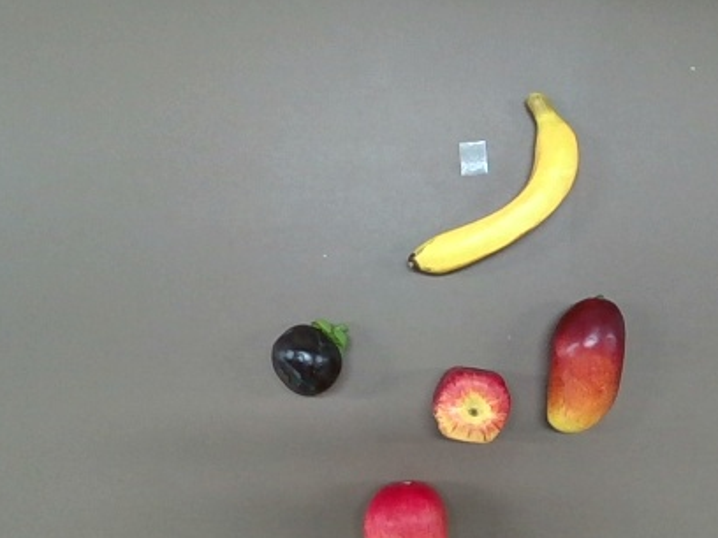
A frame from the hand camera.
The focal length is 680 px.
The distance from the camera to the spot at pixel (300, 285) is 63.2 cm.
The distance from the camera to the spot at pixel (562, 160) is 57.8 cm.
The distance from the camera to the spot at pixel (386, 250) is 62.6 cm.
The distance from the camera to the spot at pixel (4, 399) is 65.4 cm.
The distance from the camera to the spot at pixel (382, 289) is 62.7 cm.
The distance from the camera to the spot at pixel (108, 194) is 64.4 cm.
The depth of the spot at pixel (680, 290) is 60.5 cm.
The estimated distance from the spot at pixel (108, 194) to the spot at pixel (562, 160) is 40.8 cm.
